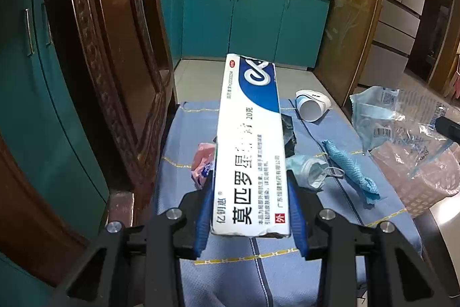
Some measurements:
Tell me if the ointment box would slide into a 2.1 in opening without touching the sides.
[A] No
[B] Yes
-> B
